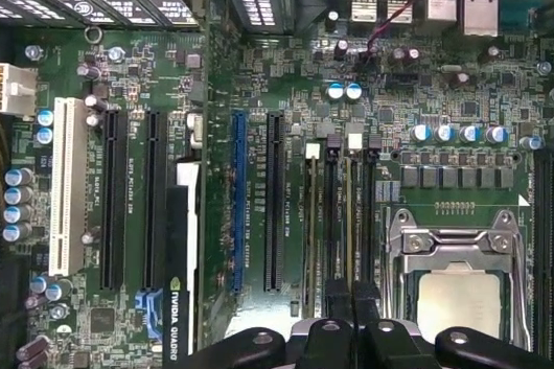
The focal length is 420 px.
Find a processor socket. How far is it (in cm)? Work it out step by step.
Pixel: (457, 292)
Opposite edges: (417, 303), (500, 300)
Apparent size = √((500 - 417)² + (303 - 300)²) = 83 px
Real size ≈ 4.3 cm
Depth = focal length · real size / apparent size = 420 · 4.3 / 83 = 21.8 cm
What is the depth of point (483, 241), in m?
0.218
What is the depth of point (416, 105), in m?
0.222
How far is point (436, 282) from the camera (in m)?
0.212
